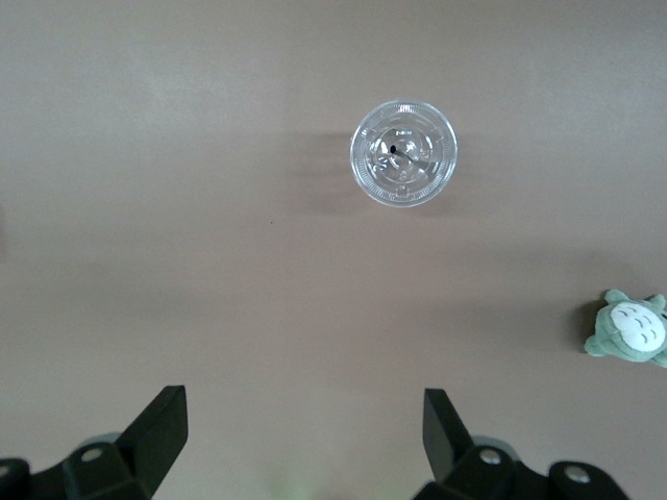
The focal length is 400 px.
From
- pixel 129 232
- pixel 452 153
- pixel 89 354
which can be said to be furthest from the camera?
pixel 89 354

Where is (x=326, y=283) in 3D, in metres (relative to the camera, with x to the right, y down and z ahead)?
(-0.013, 0.044, 0.556)

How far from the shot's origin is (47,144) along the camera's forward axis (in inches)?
20.91

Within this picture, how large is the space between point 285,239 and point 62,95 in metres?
0.341

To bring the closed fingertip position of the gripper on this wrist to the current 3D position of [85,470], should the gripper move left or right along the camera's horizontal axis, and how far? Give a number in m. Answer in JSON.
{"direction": "left", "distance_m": 0.052}

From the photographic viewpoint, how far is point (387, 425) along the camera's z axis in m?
0.604

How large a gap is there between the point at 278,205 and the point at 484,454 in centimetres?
46.0

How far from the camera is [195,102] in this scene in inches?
20.05

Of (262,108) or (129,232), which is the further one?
(129,232)

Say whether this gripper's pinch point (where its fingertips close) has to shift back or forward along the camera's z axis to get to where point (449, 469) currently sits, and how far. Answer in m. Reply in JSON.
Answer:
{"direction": "back", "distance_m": 0.049}

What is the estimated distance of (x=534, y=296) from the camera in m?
0.546

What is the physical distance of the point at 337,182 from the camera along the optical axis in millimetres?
524

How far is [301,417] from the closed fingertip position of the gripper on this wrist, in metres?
0.485

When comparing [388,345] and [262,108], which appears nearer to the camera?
[262,108]

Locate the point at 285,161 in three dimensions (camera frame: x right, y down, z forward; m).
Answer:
(-0.066, -0.116, 0.521)

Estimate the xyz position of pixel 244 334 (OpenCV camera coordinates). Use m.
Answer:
(-0.132, 0.120, 0.581)

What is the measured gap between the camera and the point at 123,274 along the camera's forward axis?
1.865ft

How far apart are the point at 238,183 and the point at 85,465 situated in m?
0.457

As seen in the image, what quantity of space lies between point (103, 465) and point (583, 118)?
22.61 inches

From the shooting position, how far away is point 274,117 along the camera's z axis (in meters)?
0.508

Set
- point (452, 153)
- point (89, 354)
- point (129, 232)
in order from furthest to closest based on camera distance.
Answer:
point (89, 354) > point (129, 232) > point (452, 153)

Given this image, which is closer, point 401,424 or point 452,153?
point 452,153

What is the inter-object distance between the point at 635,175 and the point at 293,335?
0.494 m

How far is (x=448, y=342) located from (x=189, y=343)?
37.4 centimetres

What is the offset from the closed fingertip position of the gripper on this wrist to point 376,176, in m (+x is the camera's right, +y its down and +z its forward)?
(0.049, -0.130, 0.216)

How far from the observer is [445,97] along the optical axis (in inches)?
19.41

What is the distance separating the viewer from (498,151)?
0.505 meters
